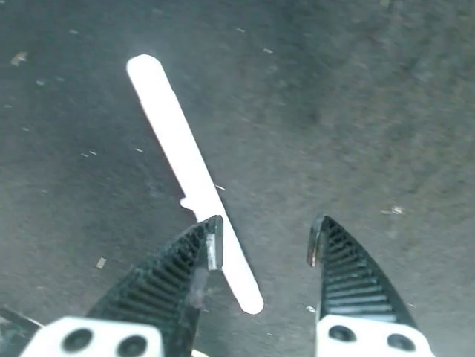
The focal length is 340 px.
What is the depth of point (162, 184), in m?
0.173
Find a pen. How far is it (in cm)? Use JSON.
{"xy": [185, 160], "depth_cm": 16.7}
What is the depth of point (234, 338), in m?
0.218
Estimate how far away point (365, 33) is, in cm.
13.9
